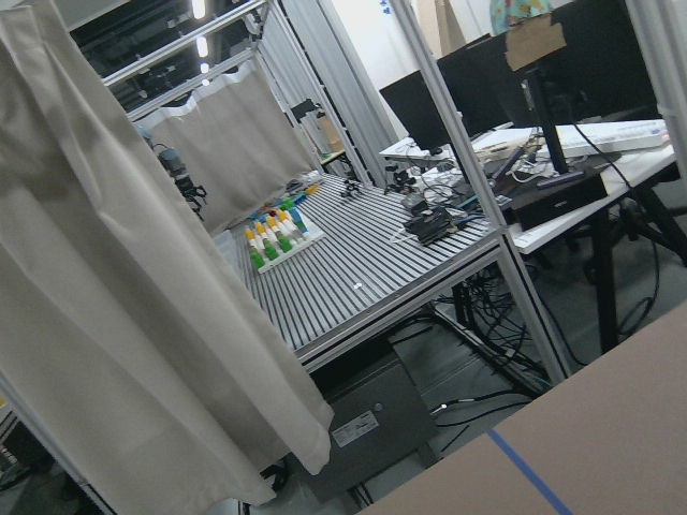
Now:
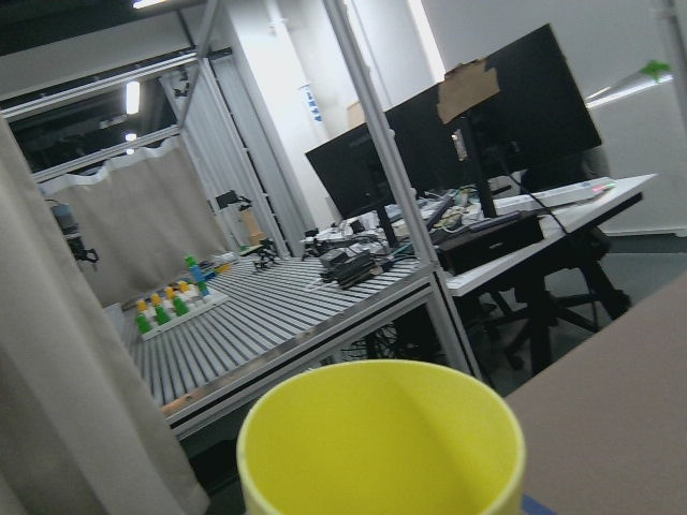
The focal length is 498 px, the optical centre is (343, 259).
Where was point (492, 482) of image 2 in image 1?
out of view
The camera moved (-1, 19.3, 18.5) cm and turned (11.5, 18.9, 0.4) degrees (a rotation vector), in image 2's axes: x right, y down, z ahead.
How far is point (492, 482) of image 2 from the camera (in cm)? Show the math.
Same point in image 1: out of view, so can't triangulate
Depth by eye ≈ 15.2 cm
